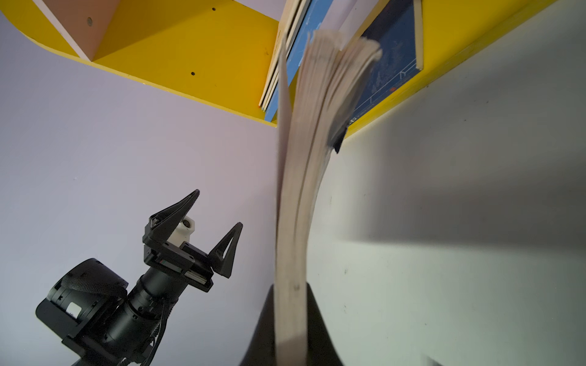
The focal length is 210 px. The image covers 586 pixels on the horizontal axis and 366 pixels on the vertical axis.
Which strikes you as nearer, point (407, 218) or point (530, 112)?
point (530, 112)

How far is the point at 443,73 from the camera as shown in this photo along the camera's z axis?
20.4 centimetres

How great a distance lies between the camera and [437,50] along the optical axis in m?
0.203

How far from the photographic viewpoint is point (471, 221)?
152 millimetres

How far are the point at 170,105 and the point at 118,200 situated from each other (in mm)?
293

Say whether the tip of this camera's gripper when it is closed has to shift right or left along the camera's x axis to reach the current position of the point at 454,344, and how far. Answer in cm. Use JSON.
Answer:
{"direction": "right", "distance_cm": 11.8}

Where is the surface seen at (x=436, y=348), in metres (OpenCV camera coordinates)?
(0.113, 0.121, 0.155)

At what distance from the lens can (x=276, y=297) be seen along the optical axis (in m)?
0.066

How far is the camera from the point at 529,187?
0.416ft

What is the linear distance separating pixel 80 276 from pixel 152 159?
0.387 meters

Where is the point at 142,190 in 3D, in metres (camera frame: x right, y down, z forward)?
(-0.407, 0.032, 0.576)

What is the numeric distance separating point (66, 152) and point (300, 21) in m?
0.695

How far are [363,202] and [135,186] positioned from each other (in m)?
0.605

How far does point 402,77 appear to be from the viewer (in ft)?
0.758

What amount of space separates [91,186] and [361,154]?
26.64 inches

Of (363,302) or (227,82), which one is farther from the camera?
(227,82)

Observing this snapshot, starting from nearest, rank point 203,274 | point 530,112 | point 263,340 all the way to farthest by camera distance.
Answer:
1. point 263,340
2. point 530,112
3. point 203,274

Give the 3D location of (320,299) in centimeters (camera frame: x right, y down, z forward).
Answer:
(5.2, 17.7, 32.3)

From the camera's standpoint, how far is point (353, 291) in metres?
0.256

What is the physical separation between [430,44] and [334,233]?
25.2cm

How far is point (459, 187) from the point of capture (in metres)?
0.166

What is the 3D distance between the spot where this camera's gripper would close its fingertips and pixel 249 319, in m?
0.602

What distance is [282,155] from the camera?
0.072m

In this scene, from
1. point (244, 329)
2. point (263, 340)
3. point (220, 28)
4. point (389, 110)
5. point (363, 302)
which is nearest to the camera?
point (263, 340)

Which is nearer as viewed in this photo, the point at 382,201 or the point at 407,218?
the point at 407,218

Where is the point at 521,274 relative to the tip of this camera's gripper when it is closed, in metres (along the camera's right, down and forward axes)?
(0.139, 0.003, 0.027)

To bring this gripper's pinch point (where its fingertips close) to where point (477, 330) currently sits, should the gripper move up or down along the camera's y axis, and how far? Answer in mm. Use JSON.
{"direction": "down", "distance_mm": 43}
